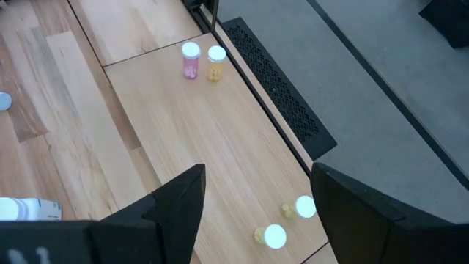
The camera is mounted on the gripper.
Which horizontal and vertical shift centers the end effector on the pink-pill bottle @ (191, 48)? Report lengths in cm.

7.9 cm left; 5.0 cm up.

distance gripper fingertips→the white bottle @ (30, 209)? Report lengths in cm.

30.9 cm.

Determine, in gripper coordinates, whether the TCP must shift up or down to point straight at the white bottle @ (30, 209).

Down.

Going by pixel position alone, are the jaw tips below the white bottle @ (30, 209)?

No.

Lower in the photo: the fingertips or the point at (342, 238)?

The point at (342, 238).

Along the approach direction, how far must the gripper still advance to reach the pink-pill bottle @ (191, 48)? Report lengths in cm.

27.5 cm.

